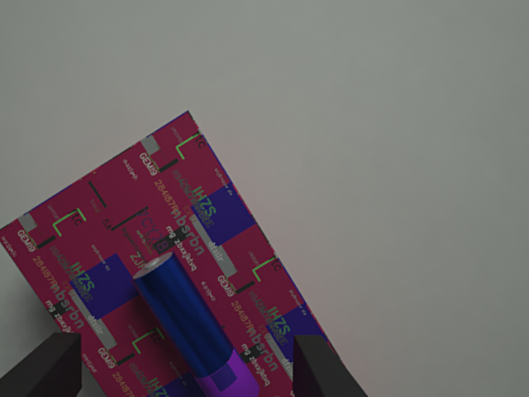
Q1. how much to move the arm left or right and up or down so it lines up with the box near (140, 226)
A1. 2.4 cm left, 4.2 cm up

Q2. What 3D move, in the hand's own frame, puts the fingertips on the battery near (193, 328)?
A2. 0.1 cm right, 0.4 cm up, 1.7 cm forward

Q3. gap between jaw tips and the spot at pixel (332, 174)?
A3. 14.5 cm

